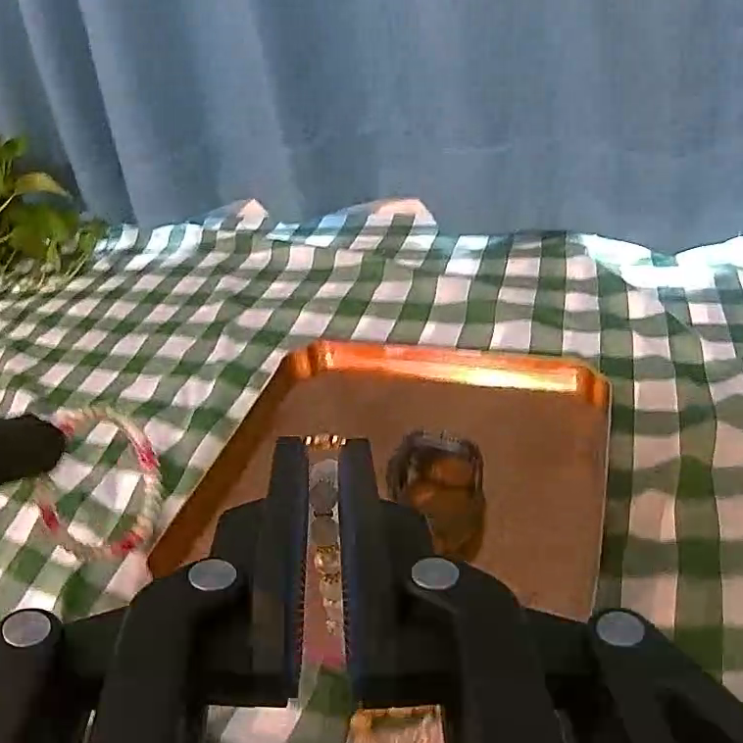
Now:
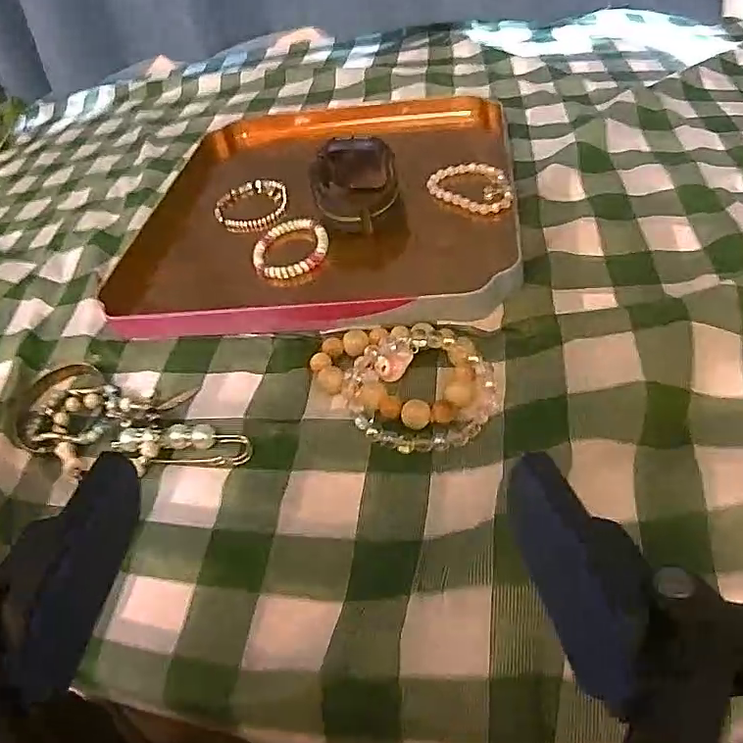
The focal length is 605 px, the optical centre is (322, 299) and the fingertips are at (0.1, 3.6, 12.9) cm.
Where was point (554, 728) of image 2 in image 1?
out of view
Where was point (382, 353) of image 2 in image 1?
[422, 729]
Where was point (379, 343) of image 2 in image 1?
[421, 718]
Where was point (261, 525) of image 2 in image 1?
out of view
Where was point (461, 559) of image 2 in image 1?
out of view
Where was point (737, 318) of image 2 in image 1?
out of view
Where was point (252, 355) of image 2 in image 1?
[295, 686]
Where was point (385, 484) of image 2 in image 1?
out of view
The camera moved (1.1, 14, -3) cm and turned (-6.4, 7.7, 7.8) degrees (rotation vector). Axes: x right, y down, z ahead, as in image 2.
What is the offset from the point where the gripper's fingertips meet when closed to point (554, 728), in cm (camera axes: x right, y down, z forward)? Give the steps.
In image 1: out of view, so can't triangulate
Depth ~ 14.4 cm
Right of the camera ~ 7.3 cm
Down from the camera ~ 13.5 cm
From the fingertips = (right, down, depth) - fingertips = (7.3, 13.5, 14.4) - (0.1, 3.6, 12.9) = (7.2, 9.9, 1.5) cm
Would the fingertips close on that exact spot? no
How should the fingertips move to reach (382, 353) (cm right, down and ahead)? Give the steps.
In image 1: (422, 729)
Lens distortion: too large to triangulate
Depth ~ 27.8 cm
Right of the camera = (x - centre x) * depth / focal length = (382 - 322) * 27.8 / 605 = 2.8 cm
Down from the camera = (y - centre y) * depth / focal length = (353 - 299) * 27.8 / 605 = 2.5 cm
From the fingertips = (right, down, depth) - fingertips = (2.8, 2.5, 27.8) - (0.1, 3.6, 12.9) = (2.7, -1.1, 14.9) cm
Would the fingertips close on that exact spot? no
